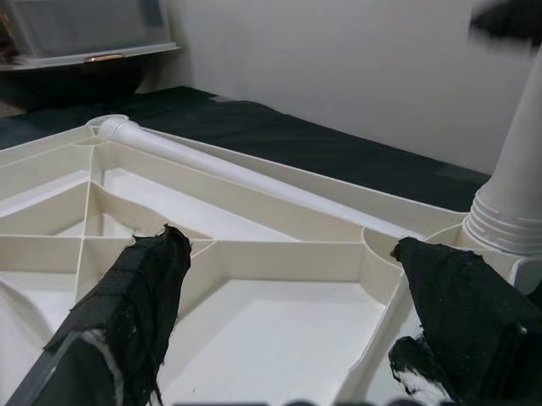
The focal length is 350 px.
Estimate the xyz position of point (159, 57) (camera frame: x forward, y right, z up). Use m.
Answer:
(0.802, -0.266, 0.346)

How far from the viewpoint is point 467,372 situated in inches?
2.87

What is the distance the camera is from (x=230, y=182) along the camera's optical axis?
30.9 cm

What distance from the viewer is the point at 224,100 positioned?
28.80 inches

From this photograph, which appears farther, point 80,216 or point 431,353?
point 80,216

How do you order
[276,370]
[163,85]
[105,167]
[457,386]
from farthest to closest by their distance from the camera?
[163,85] > [105,167] > [276,370] > [457,386]

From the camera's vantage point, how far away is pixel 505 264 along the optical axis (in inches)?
9.17

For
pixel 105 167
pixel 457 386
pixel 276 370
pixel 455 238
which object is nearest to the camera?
pixel 457 386

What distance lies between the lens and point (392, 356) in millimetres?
93

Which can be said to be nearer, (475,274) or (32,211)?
(475,274)

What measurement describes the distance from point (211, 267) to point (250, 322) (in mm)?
49

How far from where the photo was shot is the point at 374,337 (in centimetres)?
17.2

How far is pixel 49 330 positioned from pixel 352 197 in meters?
0.235

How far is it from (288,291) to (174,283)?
15.0 centimetres

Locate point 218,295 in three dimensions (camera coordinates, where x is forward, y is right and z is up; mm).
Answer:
(229, -37, -60)

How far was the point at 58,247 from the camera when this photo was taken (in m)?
0.244

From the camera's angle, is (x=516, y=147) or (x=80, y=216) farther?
(x=80, y=216)

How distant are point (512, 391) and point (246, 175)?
11.04 inches

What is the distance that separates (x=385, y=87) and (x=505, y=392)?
49.2 centimetres

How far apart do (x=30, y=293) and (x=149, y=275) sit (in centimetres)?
20.5

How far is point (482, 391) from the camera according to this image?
0.069 m

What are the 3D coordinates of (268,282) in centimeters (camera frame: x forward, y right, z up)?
(24.0, -0.4, -5.3)

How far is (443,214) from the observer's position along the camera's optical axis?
267mm
